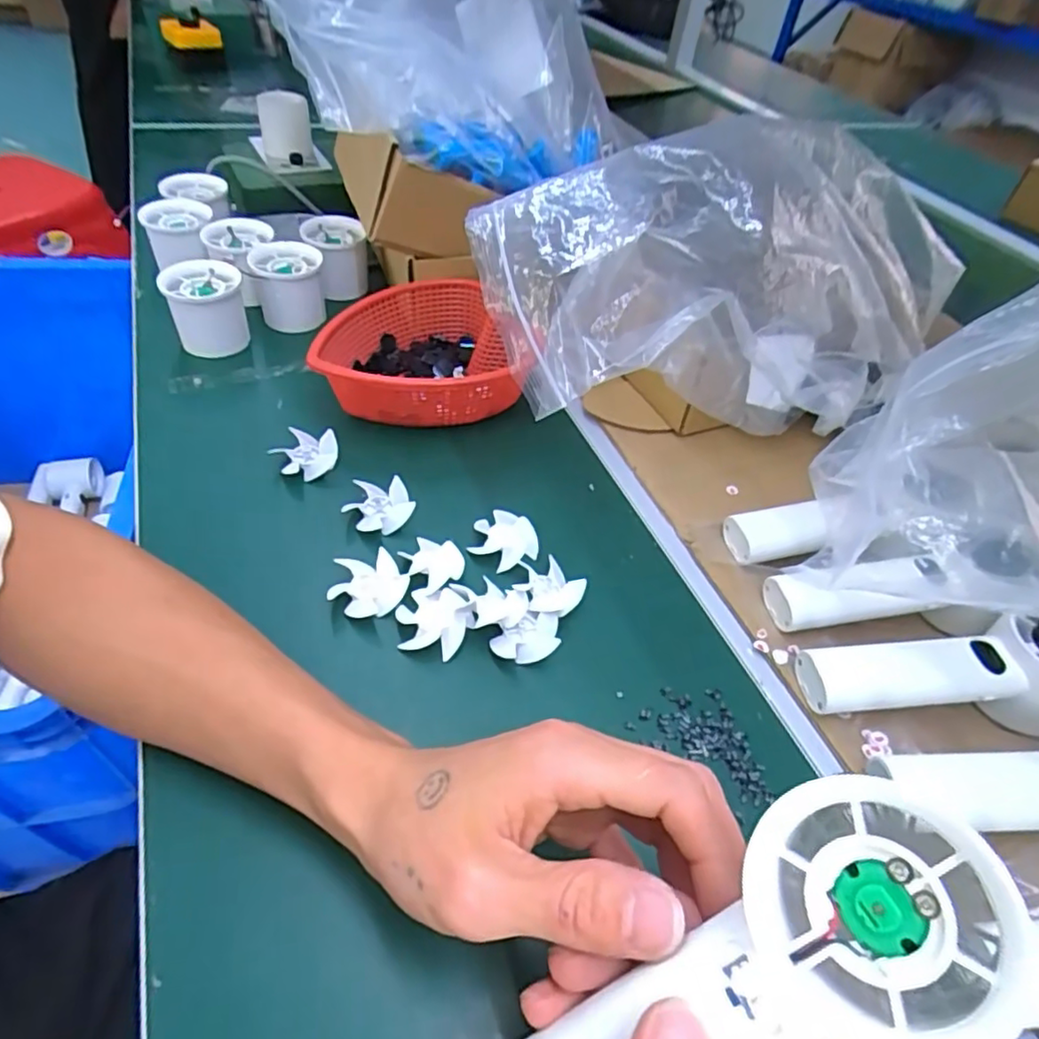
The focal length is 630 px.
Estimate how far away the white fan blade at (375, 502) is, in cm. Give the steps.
Edges: (342, 506), (415, 506)
Actual size: about 4.5 cm
Apparent size = 415 - 342 = 73 px
Distance from the camera = focal length * actual size / apparent size = 630 * 4.5 / 73 = 38.8 cm
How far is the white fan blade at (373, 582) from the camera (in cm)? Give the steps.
Edges: (328, 590), (407, 589)
Actual size: about 4.4 cm
Apparent size = sqrt((407 - 328)^2 + (590 - 589)^2) = 79 px
Distance from the camera = focal length * actual size / apparent size = 630 * 4.4 / 79 = 35.1 cm
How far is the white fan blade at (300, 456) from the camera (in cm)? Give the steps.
Edges: (268, 452), (339, 452)
Actual size: about 4.7 cm
Apparent size = 339 - 268 = 71 px
Distance from the camera = focal length * actual size / apparent size = 630 * 4.7 / 71 = 41.7 cm
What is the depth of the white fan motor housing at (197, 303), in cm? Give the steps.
Edges: (203, 259), (203, 358)
Actual size: about 7.7 cm
Apparent size = 358 - 259 = 99 px
Distance from the camera = focal length * actual size / apparent size = 630 * 7.7 / 99 = 49.0 cm
